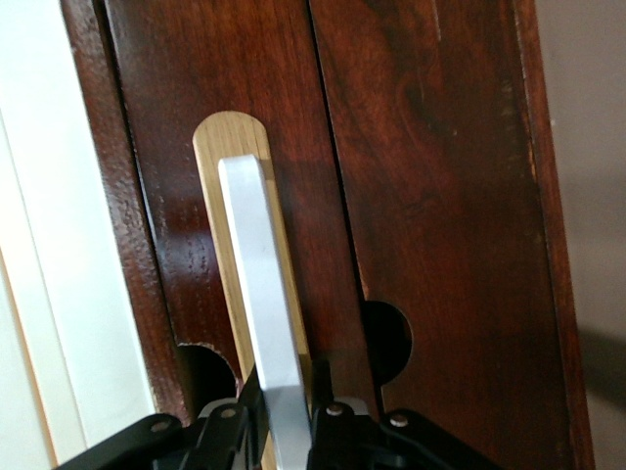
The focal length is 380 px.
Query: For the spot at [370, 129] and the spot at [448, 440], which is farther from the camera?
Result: The spot at [370, 129].
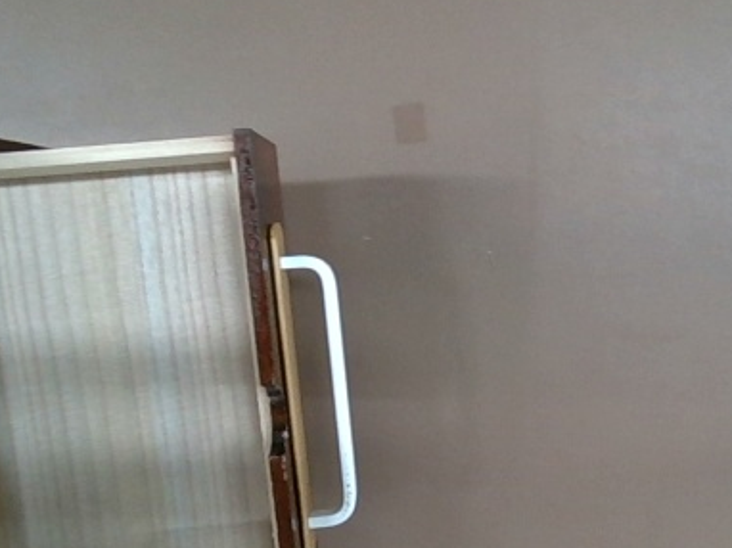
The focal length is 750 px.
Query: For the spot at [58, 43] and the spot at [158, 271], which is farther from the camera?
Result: The spot at [58, 43].
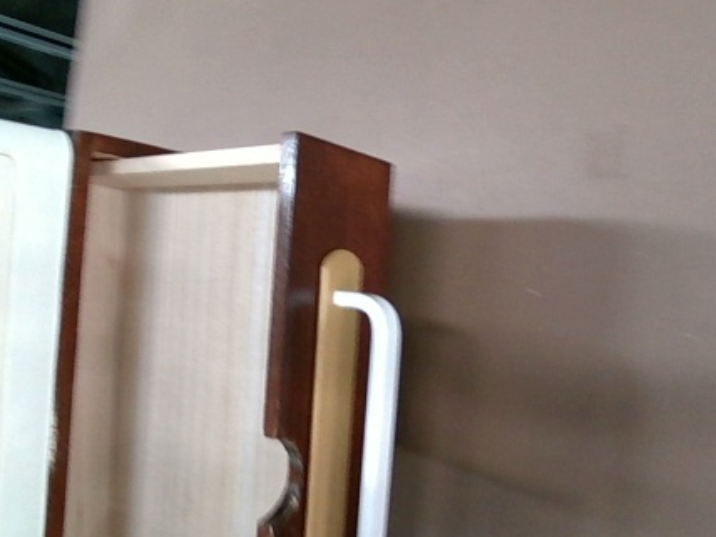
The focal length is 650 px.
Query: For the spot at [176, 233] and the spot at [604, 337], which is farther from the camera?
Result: The spot at [176, 233].
